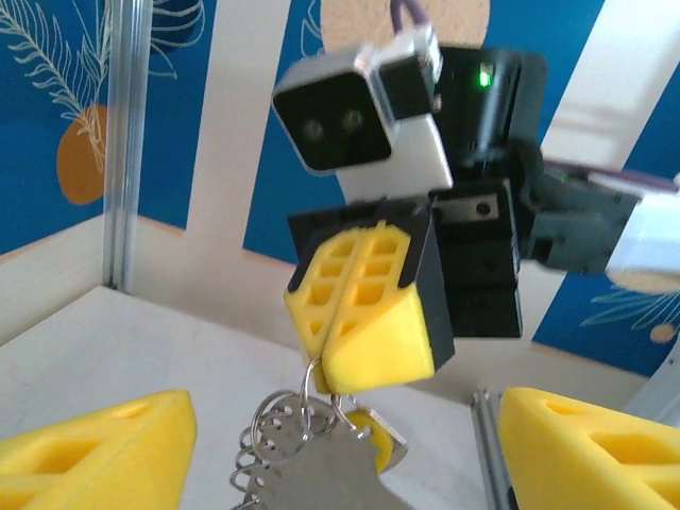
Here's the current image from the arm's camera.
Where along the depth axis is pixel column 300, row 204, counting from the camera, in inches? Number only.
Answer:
28.1
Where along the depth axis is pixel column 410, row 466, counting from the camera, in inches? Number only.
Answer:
22.6
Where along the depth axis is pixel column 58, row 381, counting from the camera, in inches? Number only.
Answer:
21.7
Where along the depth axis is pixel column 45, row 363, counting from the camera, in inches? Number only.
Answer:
22.4
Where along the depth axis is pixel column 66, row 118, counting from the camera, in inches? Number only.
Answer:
23.4
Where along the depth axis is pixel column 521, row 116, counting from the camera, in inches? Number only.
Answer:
9.1
